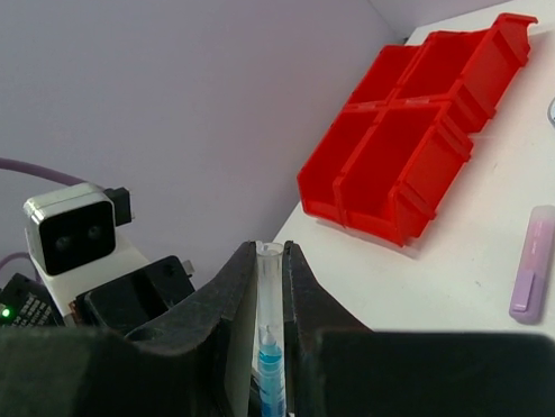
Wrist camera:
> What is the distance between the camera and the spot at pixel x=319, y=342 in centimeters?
3.4
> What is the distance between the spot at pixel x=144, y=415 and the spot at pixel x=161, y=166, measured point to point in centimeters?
74.8
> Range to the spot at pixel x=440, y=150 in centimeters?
52.3
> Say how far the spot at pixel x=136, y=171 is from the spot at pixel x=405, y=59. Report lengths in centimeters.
49.2
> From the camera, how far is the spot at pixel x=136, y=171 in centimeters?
74.0
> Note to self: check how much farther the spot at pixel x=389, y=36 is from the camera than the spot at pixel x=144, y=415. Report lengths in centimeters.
87.9
